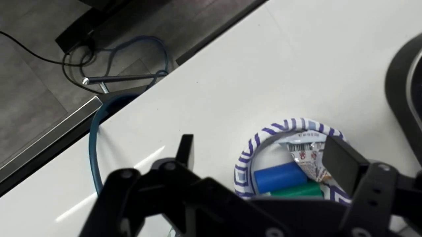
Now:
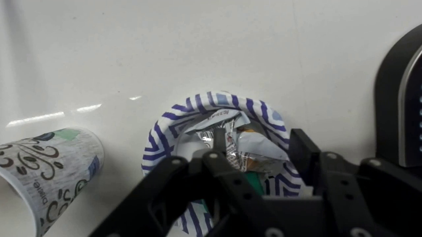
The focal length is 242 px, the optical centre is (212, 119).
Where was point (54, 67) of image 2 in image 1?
hidden
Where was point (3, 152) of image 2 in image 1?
out of view
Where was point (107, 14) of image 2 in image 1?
[182, 129]
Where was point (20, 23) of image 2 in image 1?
[124, 159]
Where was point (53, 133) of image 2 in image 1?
hidden
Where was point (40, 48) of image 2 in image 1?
[142, 169]
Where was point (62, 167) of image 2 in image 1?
out of view
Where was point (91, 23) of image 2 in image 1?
[172, 139]
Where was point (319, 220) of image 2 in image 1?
on the gripper
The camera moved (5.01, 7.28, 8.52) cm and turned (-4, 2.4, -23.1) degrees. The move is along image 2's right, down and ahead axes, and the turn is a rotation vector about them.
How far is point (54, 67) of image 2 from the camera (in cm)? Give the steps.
Match in image 1: hidden, so can't triangulate
Depth ≈ 24.8 cm
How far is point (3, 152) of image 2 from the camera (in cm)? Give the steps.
Match in image 1: out of view, so can't triangulate
Depth ≈ 16.8 cm
